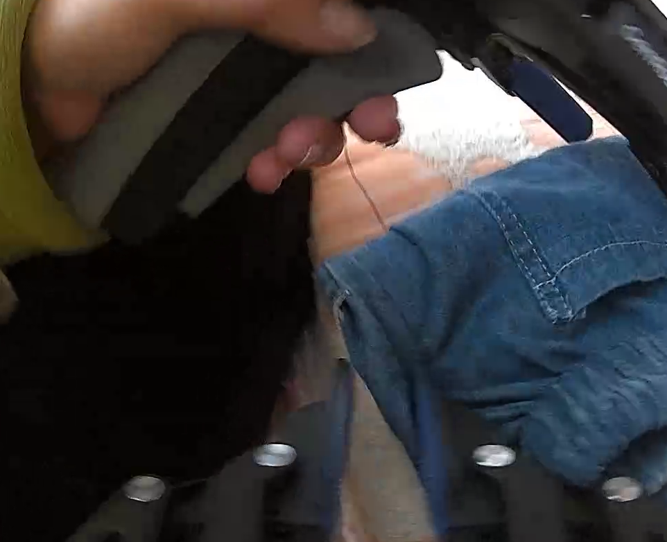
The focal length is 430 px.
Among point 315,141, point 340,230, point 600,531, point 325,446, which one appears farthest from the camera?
point 340,230

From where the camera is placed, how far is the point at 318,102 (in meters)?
0.103

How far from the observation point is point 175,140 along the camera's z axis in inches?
4.04

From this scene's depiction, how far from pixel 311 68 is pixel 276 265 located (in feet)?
0.368

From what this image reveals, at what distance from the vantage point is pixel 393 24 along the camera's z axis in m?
0.092

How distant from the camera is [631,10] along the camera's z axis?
0.057 m

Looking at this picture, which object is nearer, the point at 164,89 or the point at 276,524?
the point at 276,524

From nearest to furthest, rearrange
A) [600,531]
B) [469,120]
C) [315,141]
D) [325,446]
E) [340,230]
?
[600,531], [325,446], [315,141], [340,230], [469,120]

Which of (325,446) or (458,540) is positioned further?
(325,446)

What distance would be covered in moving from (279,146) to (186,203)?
3.1cm

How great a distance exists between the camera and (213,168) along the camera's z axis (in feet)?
0.358

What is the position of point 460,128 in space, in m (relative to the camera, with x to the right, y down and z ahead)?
(0.074, -0.085, 0.235)

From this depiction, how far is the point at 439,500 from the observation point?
0.070 metres

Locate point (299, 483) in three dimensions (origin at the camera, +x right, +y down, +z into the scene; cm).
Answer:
(-0.8, 4.2, 7.7)

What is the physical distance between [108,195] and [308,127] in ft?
0.198

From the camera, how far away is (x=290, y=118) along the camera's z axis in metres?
0.105

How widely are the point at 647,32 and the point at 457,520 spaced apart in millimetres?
103

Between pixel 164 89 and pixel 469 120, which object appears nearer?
pixel 164 89

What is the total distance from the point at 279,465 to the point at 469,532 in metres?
0.039

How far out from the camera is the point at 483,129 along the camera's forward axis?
232 millimetres

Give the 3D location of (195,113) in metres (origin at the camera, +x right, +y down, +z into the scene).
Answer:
(-0.036, -0.040, 0.099)

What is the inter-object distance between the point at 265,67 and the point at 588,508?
0.119m

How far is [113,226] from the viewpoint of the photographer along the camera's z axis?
115mm
